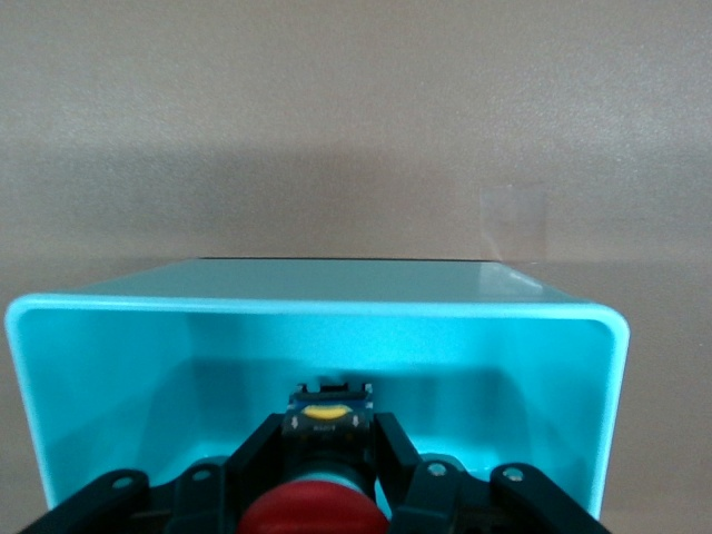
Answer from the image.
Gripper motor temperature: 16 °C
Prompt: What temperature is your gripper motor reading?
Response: My gripper motor is reading 16 °C.

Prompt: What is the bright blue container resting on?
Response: A plain greyish-beige surface

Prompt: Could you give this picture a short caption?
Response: Black gripper over a turquoise container

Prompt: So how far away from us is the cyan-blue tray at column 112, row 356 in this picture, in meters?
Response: 0.132

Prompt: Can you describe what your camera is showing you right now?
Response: I see a bright turquoise-blue plastic container against a plain greyish-beige surface. At the bottom of the view are black mechanical parts, with a rounded red piece and a small yellow mark in the middle. There's also a faint clear patch on the surface near the container.

